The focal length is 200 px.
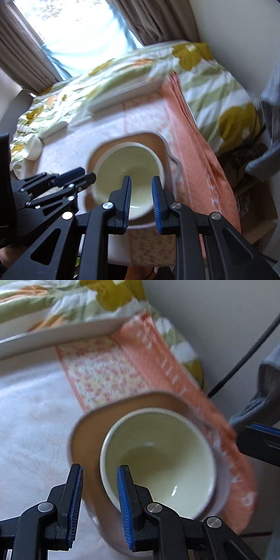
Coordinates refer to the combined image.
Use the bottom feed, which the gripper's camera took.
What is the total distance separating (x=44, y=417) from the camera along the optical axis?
0.747ft

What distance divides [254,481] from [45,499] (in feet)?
0.947

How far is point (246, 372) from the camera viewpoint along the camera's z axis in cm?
66.9

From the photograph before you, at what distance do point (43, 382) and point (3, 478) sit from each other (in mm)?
145

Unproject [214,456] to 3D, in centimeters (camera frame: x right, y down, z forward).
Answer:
(8.4, 3.9, 20.6)

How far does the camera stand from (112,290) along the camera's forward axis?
63.4cm

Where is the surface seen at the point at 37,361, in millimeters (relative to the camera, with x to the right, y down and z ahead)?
(-154, -91, 263)

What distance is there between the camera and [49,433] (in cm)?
22.0

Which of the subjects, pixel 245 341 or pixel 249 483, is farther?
pixel 245 341

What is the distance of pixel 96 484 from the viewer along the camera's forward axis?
0.522 feet

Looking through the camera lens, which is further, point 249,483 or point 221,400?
point 221,400

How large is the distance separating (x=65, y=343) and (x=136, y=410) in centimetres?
18.9

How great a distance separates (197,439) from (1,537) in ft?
0.616

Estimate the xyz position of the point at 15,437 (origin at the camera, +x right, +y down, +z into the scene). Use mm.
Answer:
(-148, 21, 203)

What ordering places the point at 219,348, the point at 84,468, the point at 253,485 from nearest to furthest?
the point at 84,468 → the point at 253,485 → the point at 219,348

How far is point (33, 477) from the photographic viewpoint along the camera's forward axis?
0.188m

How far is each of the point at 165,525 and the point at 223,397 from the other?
0.818 meters

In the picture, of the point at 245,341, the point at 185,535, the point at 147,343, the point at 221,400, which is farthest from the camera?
the point at 221,400

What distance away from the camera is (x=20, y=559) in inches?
1.71

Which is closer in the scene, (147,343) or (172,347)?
(147,343)

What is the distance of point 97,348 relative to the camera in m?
0.313

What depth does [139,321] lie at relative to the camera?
307mm

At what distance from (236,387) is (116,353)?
0.598m
